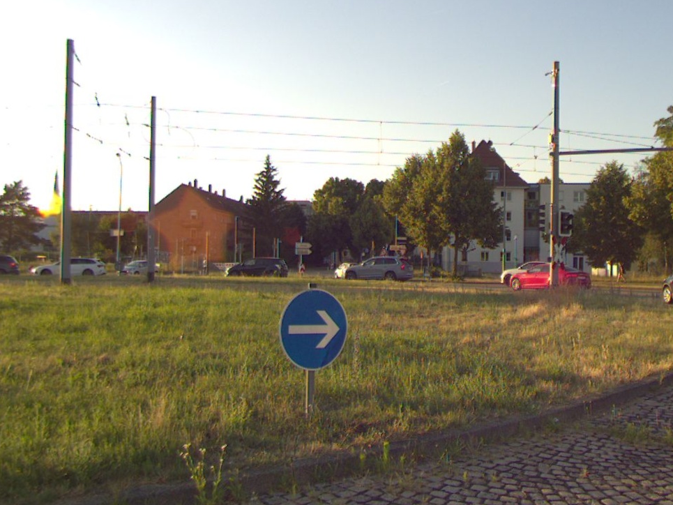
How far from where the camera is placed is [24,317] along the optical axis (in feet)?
34.4

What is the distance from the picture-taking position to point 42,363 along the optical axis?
7036 mm

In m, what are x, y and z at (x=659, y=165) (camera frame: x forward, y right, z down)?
(44.35, 21.62, -5.60)

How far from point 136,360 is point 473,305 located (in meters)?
10.0

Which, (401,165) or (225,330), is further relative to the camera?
(401,165)

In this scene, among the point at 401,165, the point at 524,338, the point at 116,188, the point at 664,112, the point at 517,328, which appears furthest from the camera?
the point at 401,165

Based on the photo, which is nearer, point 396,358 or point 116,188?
point 396,358

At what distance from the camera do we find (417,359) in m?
7.51

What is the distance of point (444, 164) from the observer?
2203 inches

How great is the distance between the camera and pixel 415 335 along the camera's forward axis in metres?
9.25

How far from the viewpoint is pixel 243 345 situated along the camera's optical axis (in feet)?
26.3

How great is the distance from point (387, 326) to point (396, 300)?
5.67 meters

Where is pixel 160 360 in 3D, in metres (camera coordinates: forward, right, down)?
(7.14, -1.77, 1.05)

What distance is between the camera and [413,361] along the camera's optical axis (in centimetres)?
745

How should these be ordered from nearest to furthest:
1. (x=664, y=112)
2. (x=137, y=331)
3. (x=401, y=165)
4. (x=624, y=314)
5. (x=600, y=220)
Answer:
(x=137, y=331), (x=624, y=314), (x=664, y=112), (x=600, y=220), (x=401, y=165)

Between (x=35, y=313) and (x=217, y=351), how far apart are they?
4.46 meters

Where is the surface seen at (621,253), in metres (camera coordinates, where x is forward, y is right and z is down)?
(58.04, 24.87, 0.09)

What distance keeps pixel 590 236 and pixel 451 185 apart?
14.0 metres

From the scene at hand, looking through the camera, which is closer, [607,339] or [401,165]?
[607,339]

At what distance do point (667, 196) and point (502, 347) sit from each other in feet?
141

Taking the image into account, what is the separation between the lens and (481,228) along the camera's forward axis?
55559 millimetres

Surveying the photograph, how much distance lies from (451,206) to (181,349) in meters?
50.2

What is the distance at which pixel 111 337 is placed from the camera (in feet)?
27.6
